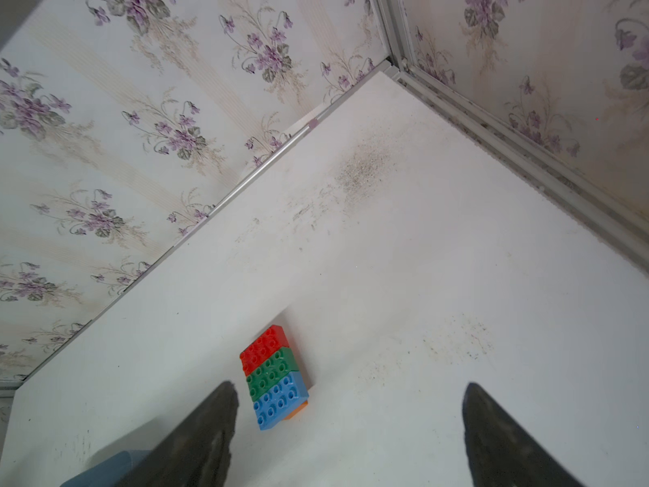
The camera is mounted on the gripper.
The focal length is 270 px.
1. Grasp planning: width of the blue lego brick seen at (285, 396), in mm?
35
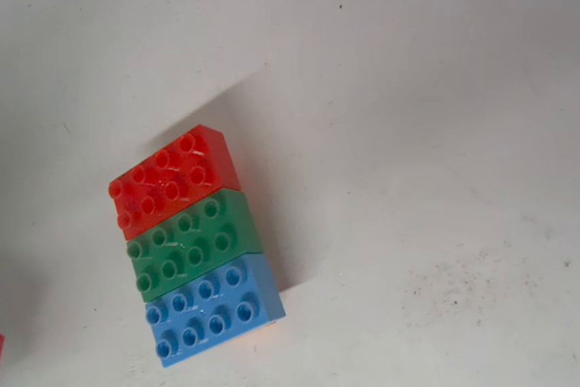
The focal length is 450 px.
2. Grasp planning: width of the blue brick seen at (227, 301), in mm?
31
